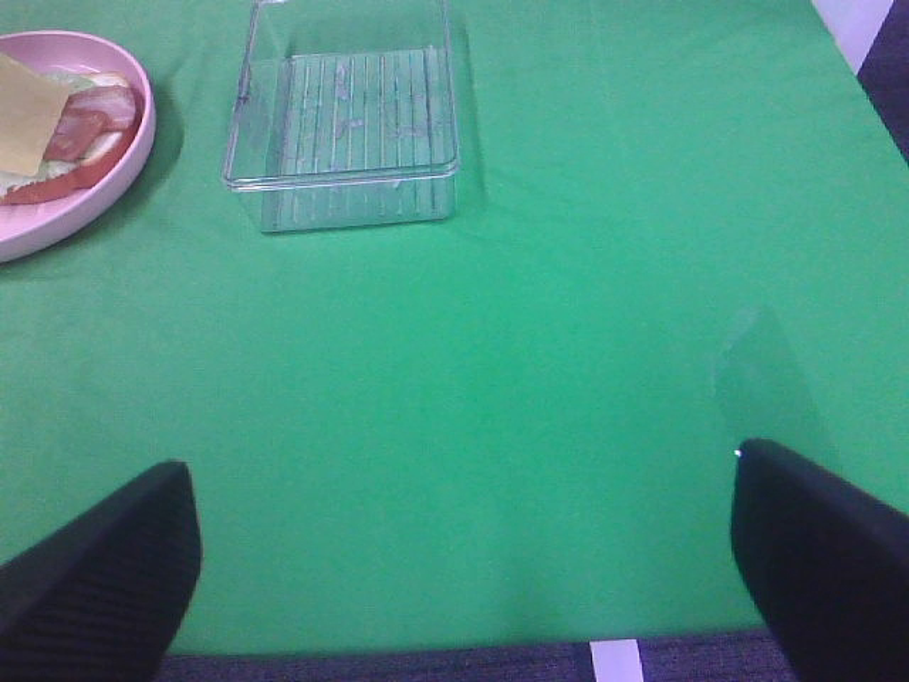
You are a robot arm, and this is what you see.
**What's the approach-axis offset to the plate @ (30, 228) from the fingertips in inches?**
11.8

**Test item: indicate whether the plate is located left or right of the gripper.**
left

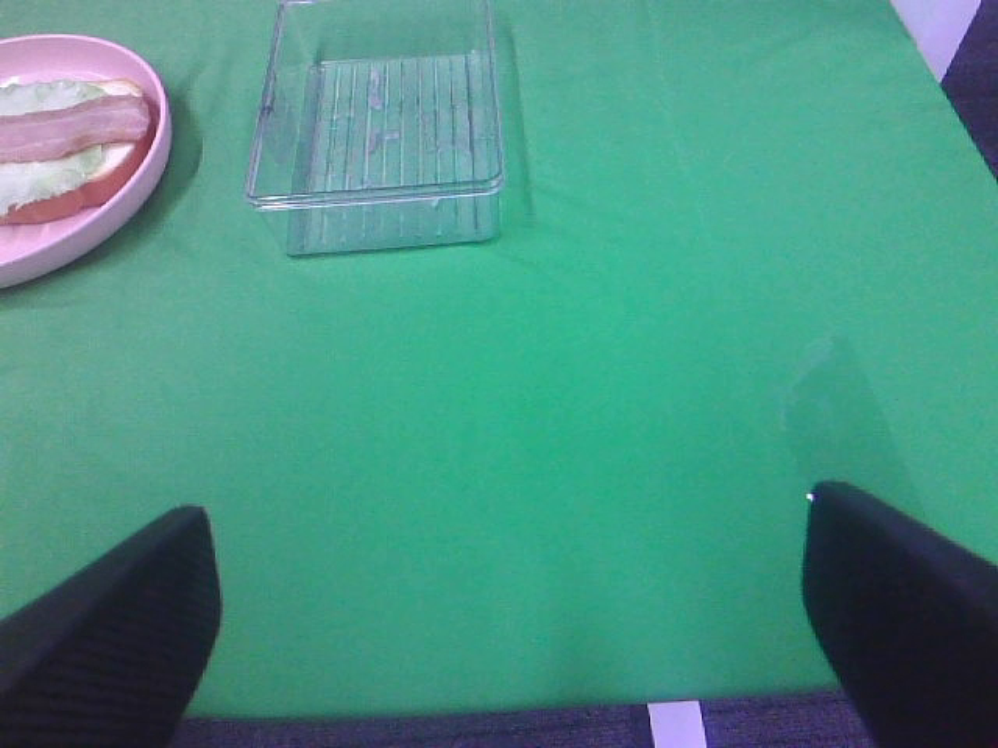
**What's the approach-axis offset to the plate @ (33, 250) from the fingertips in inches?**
11.8

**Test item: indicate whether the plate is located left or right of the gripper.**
left

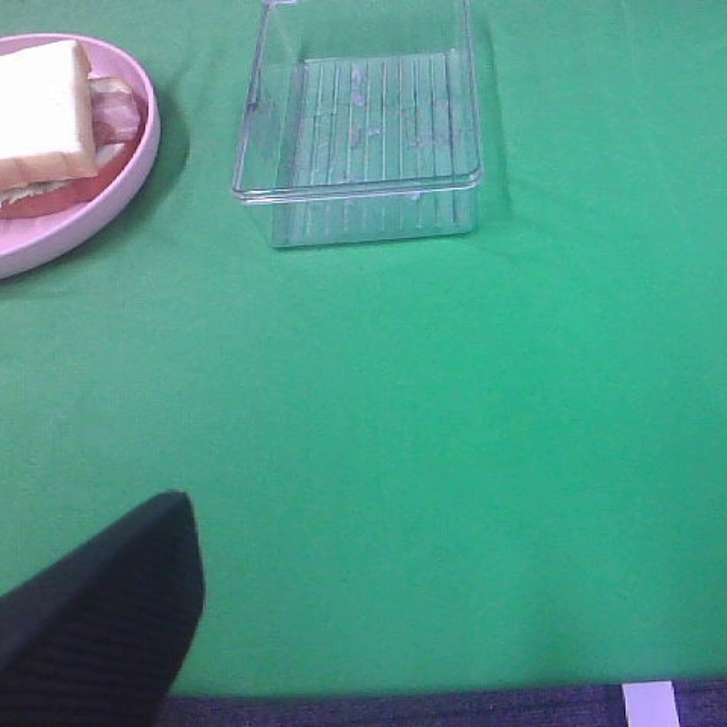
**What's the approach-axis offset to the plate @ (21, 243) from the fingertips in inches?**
11.8

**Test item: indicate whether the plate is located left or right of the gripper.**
left

